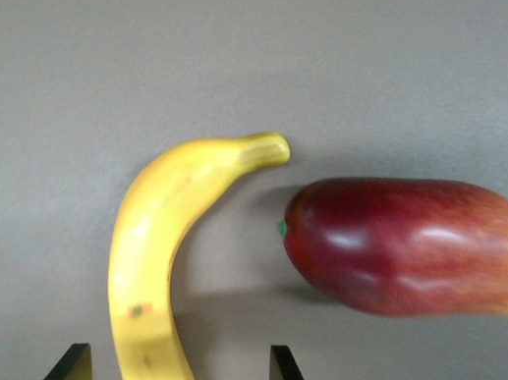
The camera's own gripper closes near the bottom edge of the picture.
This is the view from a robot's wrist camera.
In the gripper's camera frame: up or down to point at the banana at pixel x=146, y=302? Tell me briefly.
Needs to go up.
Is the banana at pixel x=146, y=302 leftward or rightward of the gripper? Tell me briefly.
The answer is left.
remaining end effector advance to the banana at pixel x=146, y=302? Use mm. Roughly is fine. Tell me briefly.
Approx. 26 mm.
